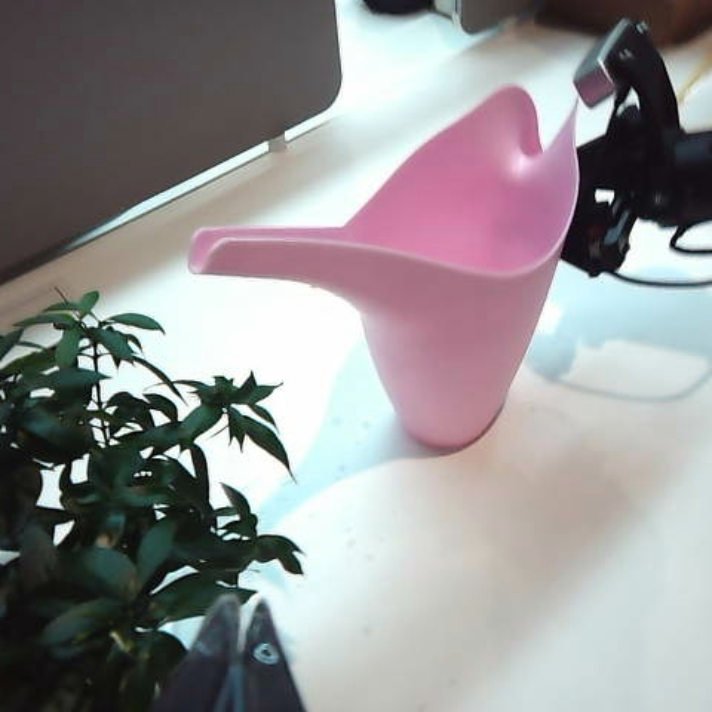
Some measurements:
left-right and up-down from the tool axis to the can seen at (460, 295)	right by 3.6 inches, then down by 2.8 inches
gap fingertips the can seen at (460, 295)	12.0 inches
